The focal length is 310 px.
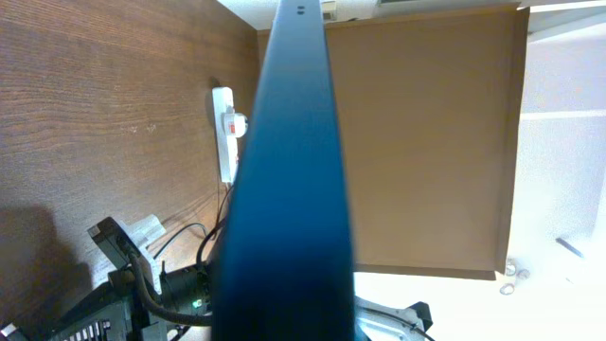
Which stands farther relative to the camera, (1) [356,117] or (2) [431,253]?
(2) [431,253]

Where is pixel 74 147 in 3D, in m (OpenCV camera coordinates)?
(-0.235, -0.024, 0.312)

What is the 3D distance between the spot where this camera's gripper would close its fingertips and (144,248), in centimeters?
25.4

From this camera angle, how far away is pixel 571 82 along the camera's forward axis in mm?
2006

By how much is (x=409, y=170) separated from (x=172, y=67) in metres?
0.77

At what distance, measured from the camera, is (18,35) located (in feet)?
0.86

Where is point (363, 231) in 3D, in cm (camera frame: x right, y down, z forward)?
(20.7, 21.0, 107.0)

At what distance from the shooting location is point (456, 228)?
1018 millimetres

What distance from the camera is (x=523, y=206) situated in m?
2.48

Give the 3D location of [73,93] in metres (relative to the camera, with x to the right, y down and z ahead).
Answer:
(-0.237, -0.080, 0.313)

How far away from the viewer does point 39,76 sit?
27.9 cm

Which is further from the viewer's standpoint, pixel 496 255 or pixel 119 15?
pixel 496 255

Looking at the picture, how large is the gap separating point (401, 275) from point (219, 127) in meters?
0.81

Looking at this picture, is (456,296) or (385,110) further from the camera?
(456,296)

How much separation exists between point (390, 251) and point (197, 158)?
769mm

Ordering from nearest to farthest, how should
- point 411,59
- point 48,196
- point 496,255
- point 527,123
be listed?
point 48,196
point 411,59
point 496,255
point 527,123

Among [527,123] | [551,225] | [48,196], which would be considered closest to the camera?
[48,196]

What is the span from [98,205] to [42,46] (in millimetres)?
165

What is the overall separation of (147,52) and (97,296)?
32.3 cm

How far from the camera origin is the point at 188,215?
1.766ft

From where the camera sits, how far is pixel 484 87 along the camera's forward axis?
2.969ft

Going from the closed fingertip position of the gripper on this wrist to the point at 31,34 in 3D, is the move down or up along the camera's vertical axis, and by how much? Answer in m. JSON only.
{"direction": "up", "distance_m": 0.156}

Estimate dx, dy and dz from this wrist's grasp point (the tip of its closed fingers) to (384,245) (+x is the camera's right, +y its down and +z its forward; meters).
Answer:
(0.284, 0.226, 0.975)

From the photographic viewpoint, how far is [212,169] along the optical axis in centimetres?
63.9

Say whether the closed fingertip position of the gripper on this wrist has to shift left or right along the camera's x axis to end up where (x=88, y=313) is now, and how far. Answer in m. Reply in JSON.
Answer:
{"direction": "left", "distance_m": 0.188}

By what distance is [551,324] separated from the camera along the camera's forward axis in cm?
265.9

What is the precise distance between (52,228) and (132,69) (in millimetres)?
220
